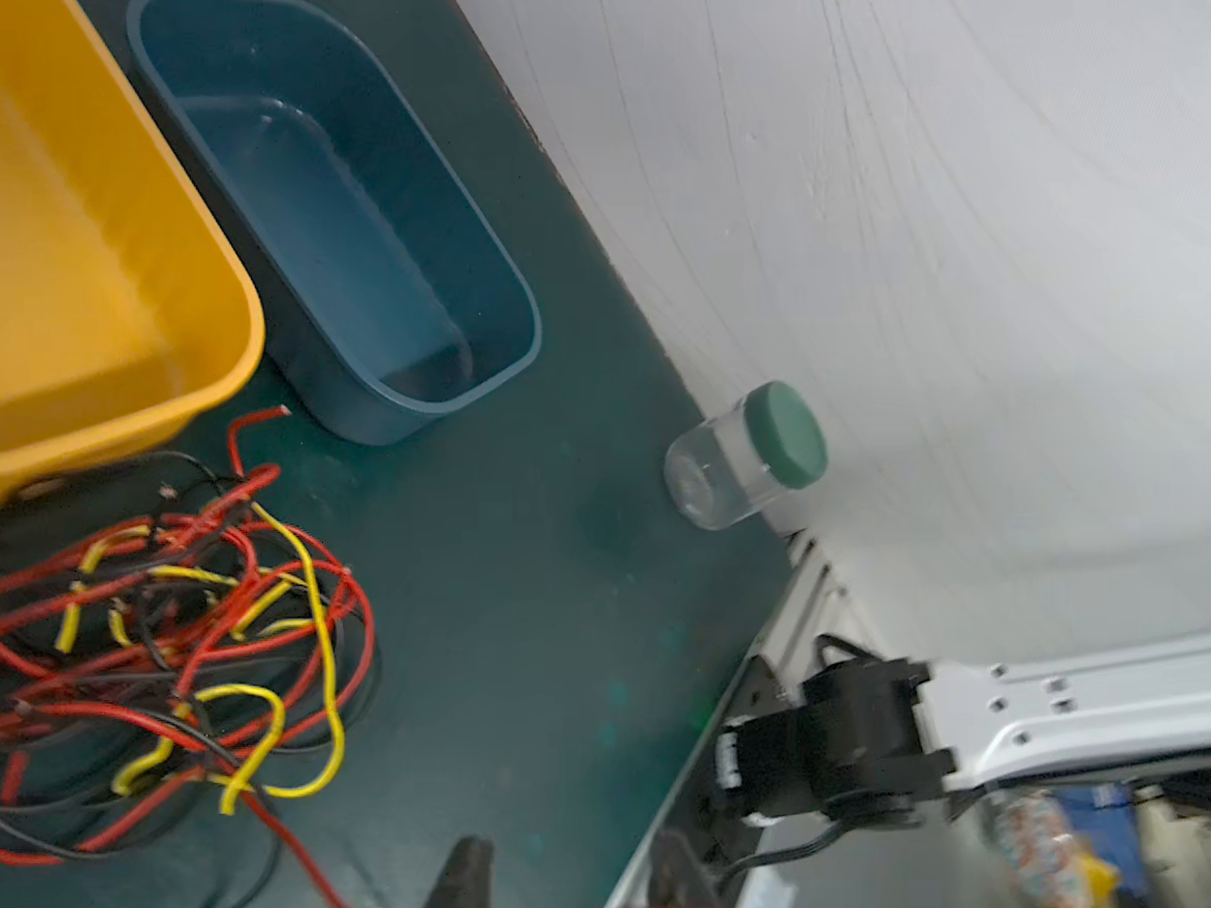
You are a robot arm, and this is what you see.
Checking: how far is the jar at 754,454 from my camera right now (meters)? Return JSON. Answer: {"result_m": 0.53}
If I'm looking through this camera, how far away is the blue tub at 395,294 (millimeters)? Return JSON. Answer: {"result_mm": 457}
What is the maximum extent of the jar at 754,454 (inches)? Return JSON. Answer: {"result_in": 5}
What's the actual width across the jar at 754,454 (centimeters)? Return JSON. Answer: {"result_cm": 8}
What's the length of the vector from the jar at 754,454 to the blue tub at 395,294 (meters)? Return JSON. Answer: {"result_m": 0.28}
